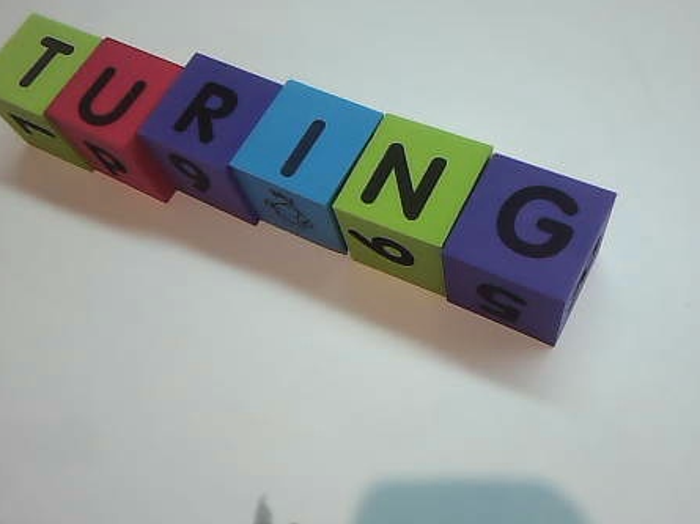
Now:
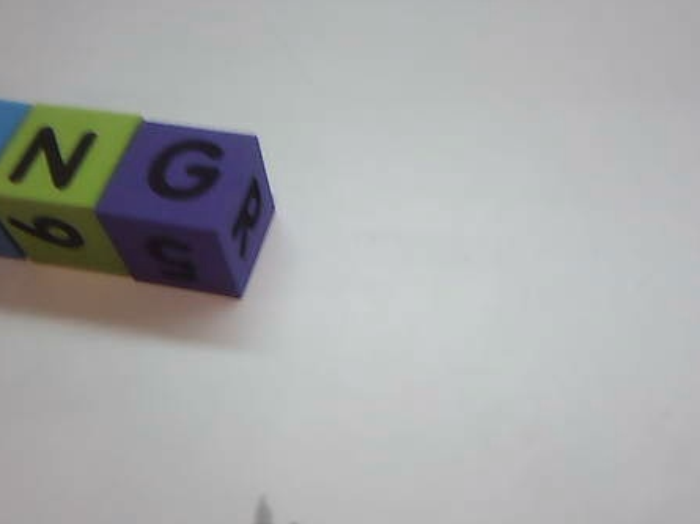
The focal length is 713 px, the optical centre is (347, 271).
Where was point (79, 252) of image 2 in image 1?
[404, 268]
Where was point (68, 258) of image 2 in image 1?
[389, 267]
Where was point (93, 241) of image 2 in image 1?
[424, 266]
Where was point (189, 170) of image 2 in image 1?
[540, 223]
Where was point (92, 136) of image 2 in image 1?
[441, 162]
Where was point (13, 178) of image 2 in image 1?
[365, 197]
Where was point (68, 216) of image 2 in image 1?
[410, 245]
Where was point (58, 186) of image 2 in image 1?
[408, 215]
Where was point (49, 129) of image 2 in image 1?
[400, 146]
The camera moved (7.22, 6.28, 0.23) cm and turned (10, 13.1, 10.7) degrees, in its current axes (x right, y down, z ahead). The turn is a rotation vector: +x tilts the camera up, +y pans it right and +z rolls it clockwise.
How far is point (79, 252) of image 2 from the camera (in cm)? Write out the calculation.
Same point in image 1: (404, 268)
Lens distortion: small
Corrected for the turn = (404, 268) rotated by (-10, -13.1, -10.7) degrees = (251, 399)
Disparity in x = 251 - 79 = 172 px
Pixels from centre = 251 - 347 = -96 px
Depth = (focal length * move right - pixels from centre * move ahead) / disparity = (713 * 7.22 - (-96) * 0.23) / 172 = (5147.86 - (-22.08)) / 172 = 5169.94 / 172 = 30.1 cm
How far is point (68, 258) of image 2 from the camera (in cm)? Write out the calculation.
Same point in image 1: (389, 267)
Lens distortion: small
Corrected for the turn = (389, 267) rotated by (-10, -13.1, -10.7) degrees = (235, 401)
Disparity in x = 235 - 68 = 167 px
Pixels from centre = 235 - 347 = -112 px
Depth = (focal length * move right - pixels from centre * move ahead) / disparity = (713 * 7.22 - (-112) * 0.23) / 167 = (5147.86 - (-25.76)) / 167 = 5173.62 / 167 = 31.0 cm
